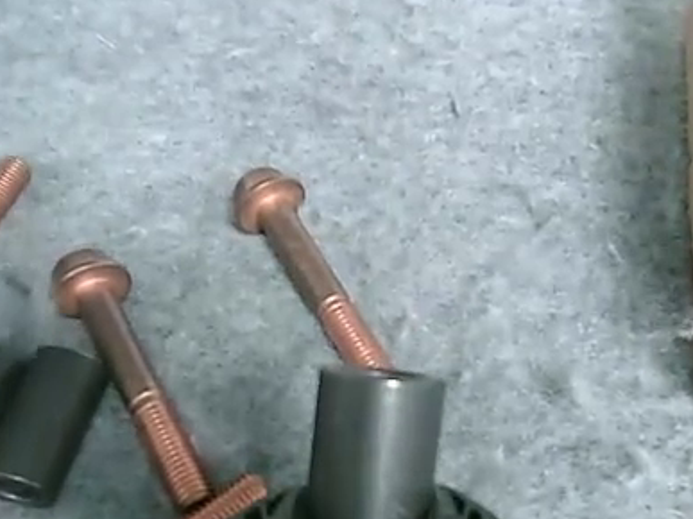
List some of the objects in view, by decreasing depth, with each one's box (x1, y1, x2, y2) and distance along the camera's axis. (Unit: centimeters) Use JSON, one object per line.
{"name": "copper flange bolt", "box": [233, 168, 392, 369], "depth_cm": 21.8}
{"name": "copper flange bolt", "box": [52, 249, 211, 510], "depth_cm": 20.3}

